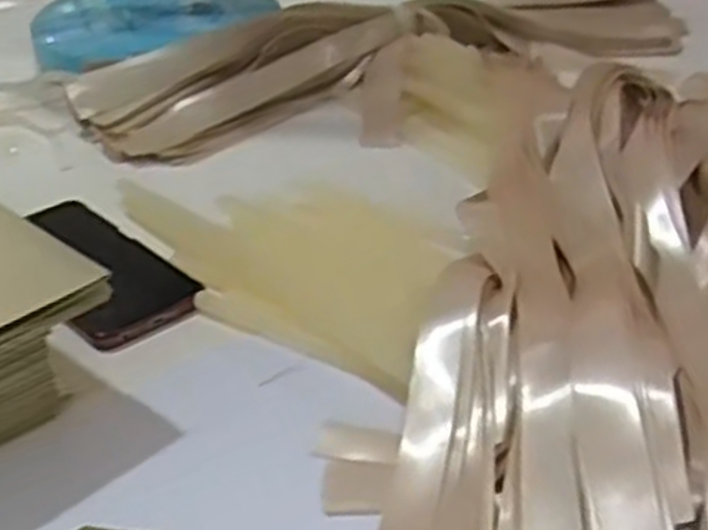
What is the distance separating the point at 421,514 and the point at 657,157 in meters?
0.31

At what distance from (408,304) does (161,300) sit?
0.518ft

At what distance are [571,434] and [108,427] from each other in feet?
0.76

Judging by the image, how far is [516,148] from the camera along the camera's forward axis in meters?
0.65

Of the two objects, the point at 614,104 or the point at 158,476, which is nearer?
the point at 158,476

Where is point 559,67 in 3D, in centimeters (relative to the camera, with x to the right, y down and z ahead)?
(18.5, -17.8, 88.5)

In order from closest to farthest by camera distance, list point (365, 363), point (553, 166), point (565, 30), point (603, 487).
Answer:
point (603, 487), point (365, 363), point (553, 166), point (565, 30)

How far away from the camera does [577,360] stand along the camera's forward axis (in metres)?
0.44

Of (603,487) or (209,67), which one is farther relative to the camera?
(209,67)

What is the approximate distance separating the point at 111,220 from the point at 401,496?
32.9cm

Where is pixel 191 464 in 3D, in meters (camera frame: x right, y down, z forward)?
(-0.079, 0.097, 0.472)

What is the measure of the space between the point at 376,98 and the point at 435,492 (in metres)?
0.47

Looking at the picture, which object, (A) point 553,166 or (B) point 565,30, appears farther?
(B) point 565,30

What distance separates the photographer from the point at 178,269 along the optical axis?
23.96 inches

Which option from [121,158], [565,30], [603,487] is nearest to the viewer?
[603,487]

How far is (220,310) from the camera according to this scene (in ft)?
1.87

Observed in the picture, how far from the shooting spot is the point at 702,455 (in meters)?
0.43

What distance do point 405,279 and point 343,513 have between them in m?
0.15

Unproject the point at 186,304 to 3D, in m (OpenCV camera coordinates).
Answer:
(-0.099, 0.024, 0.579)

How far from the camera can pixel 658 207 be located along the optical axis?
0.58 meters

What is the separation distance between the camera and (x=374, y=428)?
0.47 metres

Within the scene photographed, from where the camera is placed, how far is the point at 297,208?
63.9cm

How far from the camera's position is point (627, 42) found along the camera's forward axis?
0.95 m
